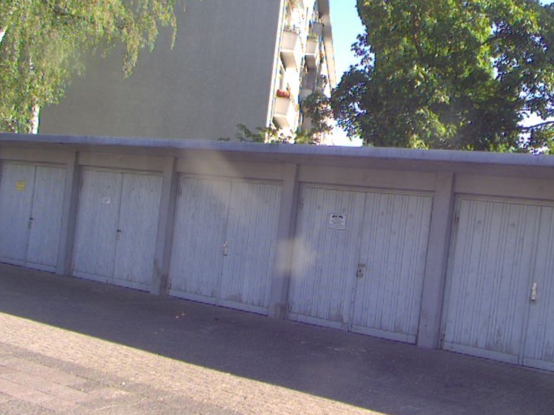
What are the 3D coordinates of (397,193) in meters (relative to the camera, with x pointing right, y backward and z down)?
(1.88, -10.63, -0.21)

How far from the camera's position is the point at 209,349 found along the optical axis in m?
8.60

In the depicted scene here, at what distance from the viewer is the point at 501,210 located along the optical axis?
31.3 feet

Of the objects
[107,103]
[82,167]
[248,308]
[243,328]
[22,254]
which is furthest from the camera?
[107,103]

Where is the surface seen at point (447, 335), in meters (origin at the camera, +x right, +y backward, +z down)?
(2.52, -9.87, 1.82)

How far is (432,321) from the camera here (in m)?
9.86

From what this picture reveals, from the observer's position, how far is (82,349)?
299 inches

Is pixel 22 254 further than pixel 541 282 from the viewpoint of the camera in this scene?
Yes

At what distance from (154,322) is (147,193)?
4164mm

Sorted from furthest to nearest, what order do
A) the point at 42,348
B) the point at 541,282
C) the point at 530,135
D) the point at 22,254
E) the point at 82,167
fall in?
the point at 530,135
the point at 22,254
the point at 82,167
the point at 541,282
the point at 42,348

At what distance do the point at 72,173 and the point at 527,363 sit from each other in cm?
1014

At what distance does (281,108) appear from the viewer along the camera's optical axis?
2980 centimetres

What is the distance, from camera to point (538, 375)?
28.1 ft

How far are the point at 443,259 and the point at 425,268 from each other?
41 cm

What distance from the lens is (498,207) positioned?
9.59 m

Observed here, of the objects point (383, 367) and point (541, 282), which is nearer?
point (383, 367)

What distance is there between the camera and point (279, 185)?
39.6ft

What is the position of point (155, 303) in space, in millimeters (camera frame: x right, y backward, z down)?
(-2107, -12480, 1642)

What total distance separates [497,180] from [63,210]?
379 inches

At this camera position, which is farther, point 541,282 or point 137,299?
point 137,299

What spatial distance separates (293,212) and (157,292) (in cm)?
338

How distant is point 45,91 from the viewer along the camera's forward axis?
2137cm

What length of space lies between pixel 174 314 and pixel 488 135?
8.84 meters
